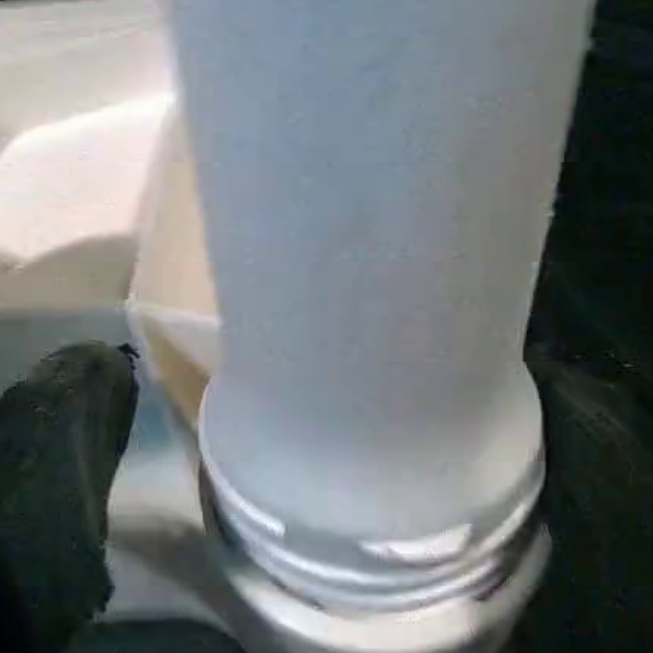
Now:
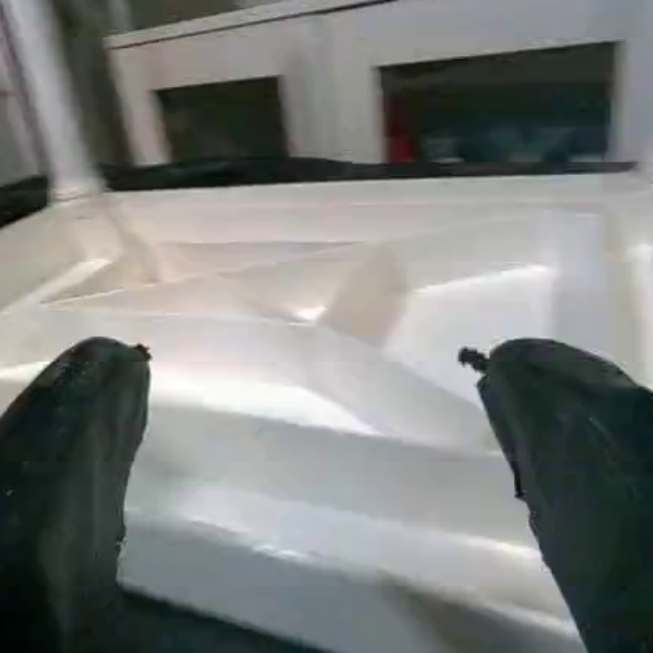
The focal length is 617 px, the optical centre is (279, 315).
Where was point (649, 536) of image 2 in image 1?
on the gripper
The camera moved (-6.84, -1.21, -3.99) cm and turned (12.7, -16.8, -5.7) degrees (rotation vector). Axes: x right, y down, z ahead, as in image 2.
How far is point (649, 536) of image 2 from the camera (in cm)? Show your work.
Match in image 1: it moves with the camera, so can't triangulate
Depth ≈ 6.5 cm
